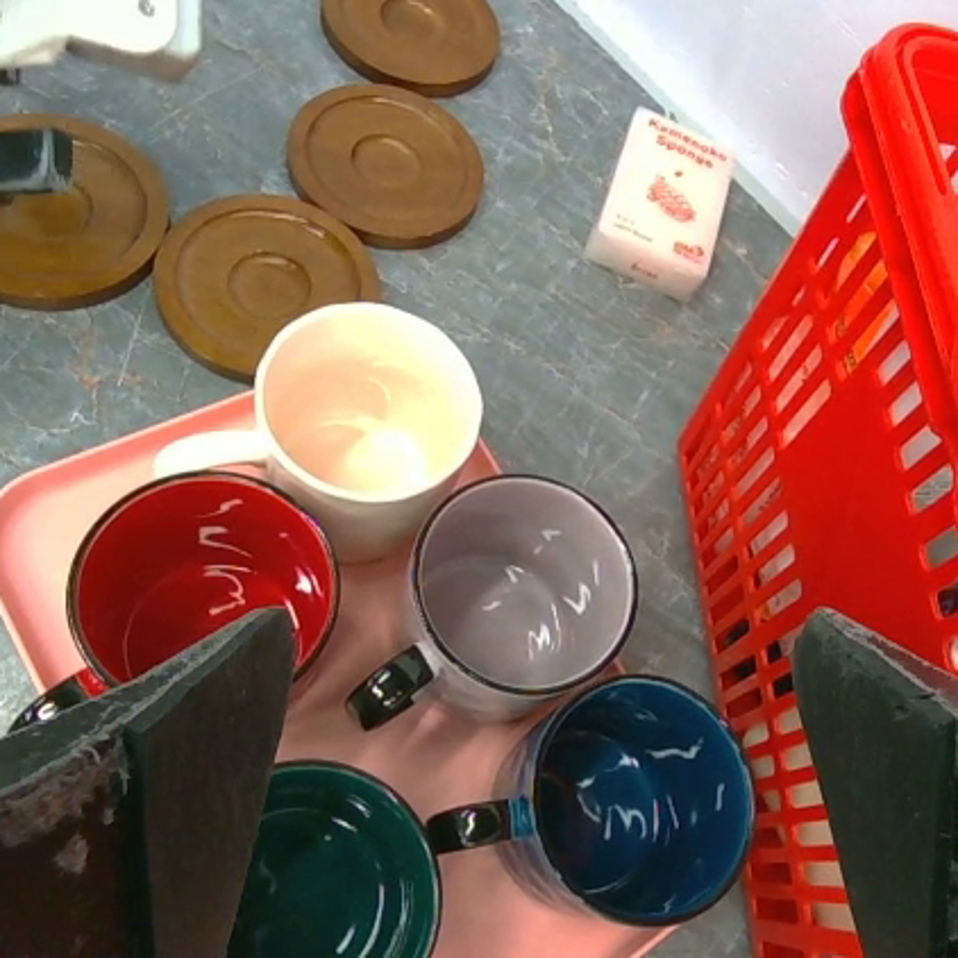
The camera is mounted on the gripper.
If the red mug swapped spots with whatever lies at the centre of the frame, would the red mug head left or right?
A. right
B. left
A
If the frame were rotated by one half-turn, where would the red mug sit relative to the navy cup, right or left?
A. right
B. left
A
A scanner reads this picture one horizontal line at a time, beginning with the bottom line. Which of the red mug or the navy cup does it reach first?
A. the red mug
B. the navy cup
B
